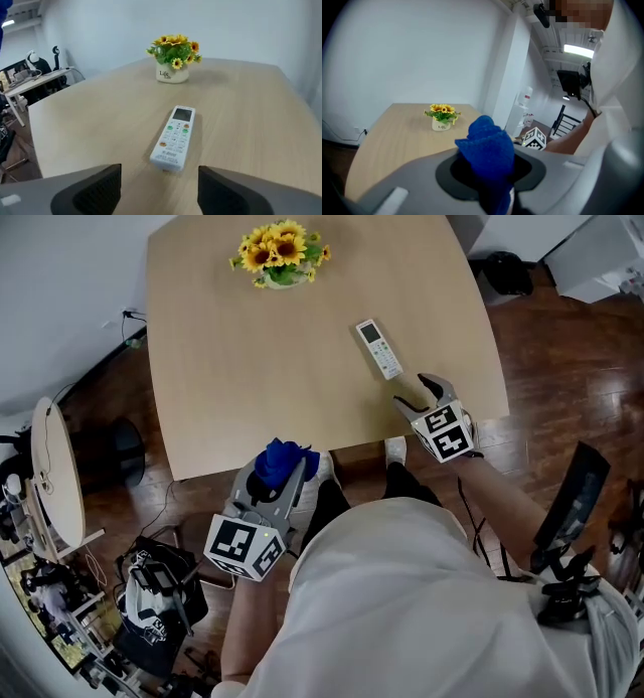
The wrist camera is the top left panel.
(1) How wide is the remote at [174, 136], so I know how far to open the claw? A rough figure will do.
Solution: approximately 0.04 m
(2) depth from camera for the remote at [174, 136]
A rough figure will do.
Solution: approximately 0.18 m
